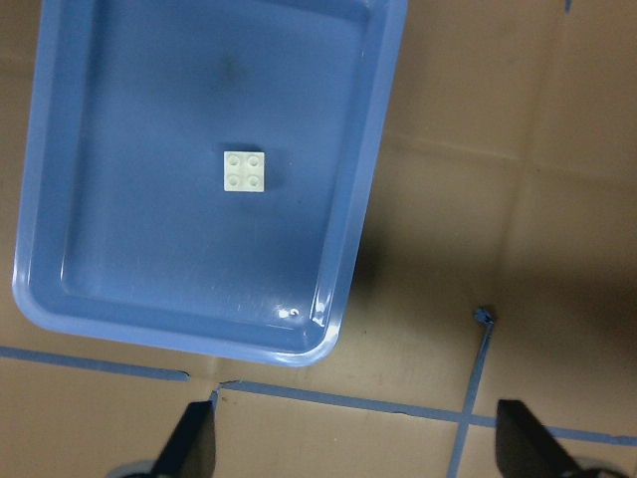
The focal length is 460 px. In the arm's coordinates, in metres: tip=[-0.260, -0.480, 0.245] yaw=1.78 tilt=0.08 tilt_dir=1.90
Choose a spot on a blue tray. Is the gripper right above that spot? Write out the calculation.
Blue tray: at (137, 251)
Going straight down, the gripper lands at: (315, 276)
Error right in the image ≈ -0.152 m
Error up in the image ≈ 0.027 m
Image right, in the arm's axes = (cos(yaw), sin(yaw)) = (cos(1.78), sin(1.78)) = (-0.208, 0.978)
Image up, in the arm's axes = (-sin(yaw), cos(yaw)) = (-0.978, -0.208)
Move = error right · image right + error up · image up = -0.152 · (-0.208, 0.978) + 0.027 · (-0.978, -0.208) = (0.005, -0.154) m
Goal = tip + move = (-0.260, -0.480) + (0.005, -0.154) = (-0.255, -0.634) m
Distance to move = √(0.005² + (-0.154)²) = 0.154 m
Lined up (within 0.02 m)? 0.154 ≥ 0.02, so no
